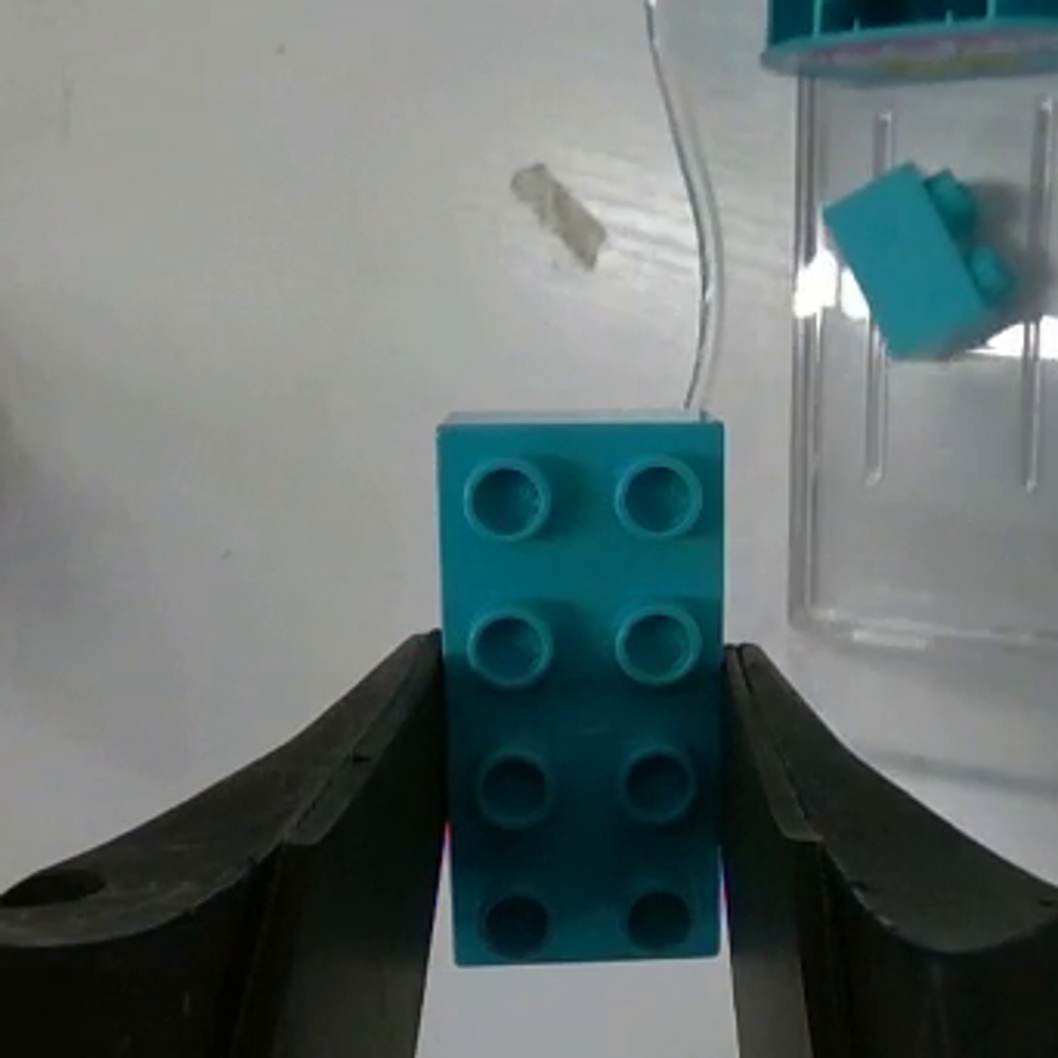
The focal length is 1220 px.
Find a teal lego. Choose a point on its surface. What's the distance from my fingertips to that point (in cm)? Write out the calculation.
Where the fingertips would meet: pixel (585, 670), depth ≈ 14.9 cm
Teal lego: pixel (583, 521), depth ≈ 13.1 cm
Ahead = object depth - fingertip depth = 13.1 - 14.9 = -1.8 cm
Right of the fingertips ≈ 0.0 cm
Down from the fingertips ≈ -1.8 cm
Straight-line distance = √(ahead² + right² + down²) = √((-1.8)² + 0.0² + (-1.8)²) = 2.5 cm
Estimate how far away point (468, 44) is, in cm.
29.4
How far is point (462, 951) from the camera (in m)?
0.14
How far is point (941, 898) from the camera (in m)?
0.07
